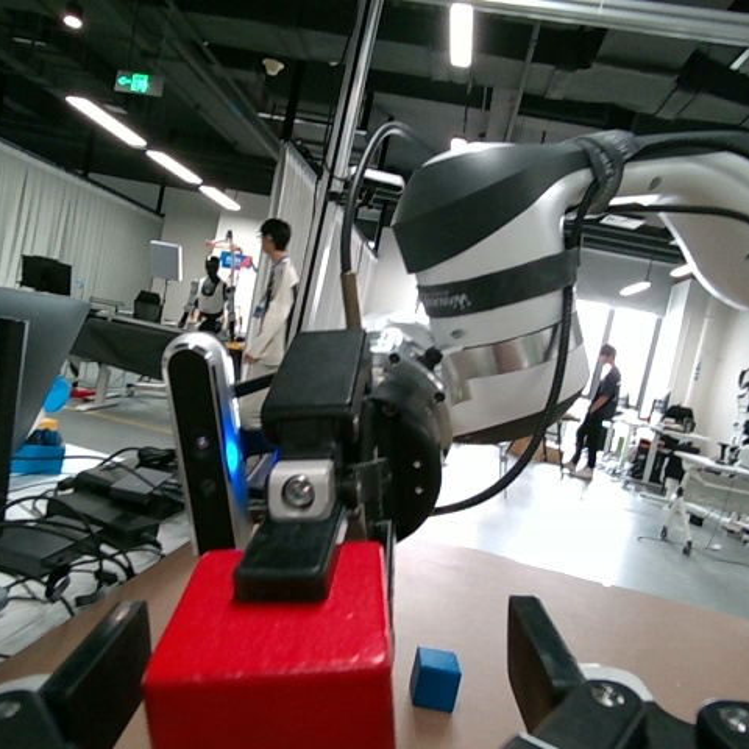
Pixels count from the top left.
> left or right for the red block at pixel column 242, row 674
Left
